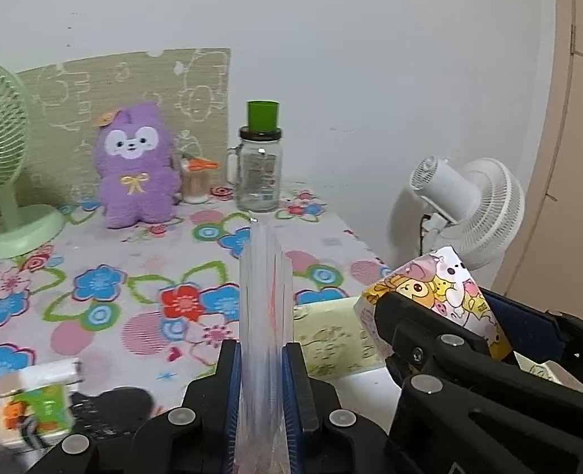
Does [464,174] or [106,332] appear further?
[464,174]

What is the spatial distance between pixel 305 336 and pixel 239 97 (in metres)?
0.529

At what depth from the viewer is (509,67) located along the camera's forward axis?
31.85 inches

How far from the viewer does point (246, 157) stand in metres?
0.561

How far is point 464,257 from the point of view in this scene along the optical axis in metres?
0.708

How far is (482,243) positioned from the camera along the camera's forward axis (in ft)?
2.176

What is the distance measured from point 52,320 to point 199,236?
0.255 meters

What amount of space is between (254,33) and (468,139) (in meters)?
0.665

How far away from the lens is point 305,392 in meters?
0.082

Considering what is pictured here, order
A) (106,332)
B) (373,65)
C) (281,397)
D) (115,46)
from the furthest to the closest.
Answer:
(373,65)
(115,46)
(106,332)
(281,397)

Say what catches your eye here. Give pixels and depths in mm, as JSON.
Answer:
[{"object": "floral tablecloth", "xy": [119, 307], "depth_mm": 357}, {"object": "green lid", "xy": [263, 117], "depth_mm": 536}, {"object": "small colourful packet", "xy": [38, 408], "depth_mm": 200}, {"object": "purple plush toy", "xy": [136, 167], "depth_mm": 507}]

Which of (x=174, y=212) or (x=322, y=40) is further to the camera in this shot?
(x=322, y=40)

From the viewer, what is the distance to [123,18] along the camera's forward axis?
1.559 ft

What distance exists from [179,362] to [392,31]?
2.522ft

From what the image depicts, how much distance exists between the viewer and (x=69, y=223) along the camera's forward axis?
0.522 metres

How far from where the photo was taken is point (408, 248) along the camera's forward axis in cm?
99.9

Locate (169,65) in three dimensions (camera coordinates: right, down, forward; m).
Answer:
(-0.217, -0.322, 0.553)

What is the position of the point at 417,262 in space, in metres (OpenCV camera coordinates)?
(0.053, 0.010, 0.139)
